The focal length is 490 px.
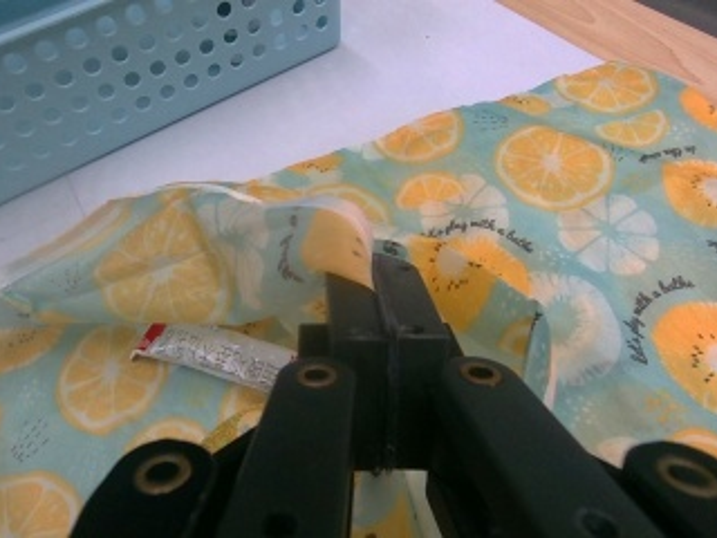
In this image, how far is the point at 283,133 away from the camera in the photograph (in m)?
0.277

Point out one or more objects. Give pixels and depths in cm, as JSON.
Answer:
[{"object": "basket", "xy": [75, 101], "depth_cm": 23.7}]

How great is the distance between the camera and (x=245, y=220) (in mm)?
157

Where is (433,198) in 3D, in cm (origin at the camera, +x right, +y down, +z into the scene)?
(3.6, -3.4, 24.1)

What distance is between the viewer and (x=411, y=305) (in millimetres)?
94

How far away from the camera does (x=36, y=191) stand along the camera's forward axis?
25.9cm

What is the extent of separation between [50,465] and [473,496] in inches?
7.17

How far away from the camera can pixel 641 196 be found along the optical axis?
0.756ft

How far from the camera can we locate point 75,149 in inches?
10.06

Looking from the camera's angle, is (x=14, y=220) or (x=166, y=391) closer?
(x=166, y=391)

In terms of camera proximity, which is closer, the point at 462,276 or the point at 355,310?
the point at 355,310

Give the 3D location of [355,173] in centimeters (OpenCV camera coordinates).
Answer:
(-0.2, -4.9, 25.0)

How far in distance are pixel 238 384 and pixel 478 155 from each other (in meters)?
0.159

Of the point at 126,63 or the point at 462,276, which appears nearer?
the point at 462,276

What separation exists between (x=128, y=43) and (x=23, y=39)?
0.046 m

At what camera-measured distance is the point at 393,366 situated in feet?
0.272

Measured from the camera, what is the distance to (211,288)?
0.183 metres

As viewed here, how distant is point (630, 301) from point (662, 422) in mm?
49
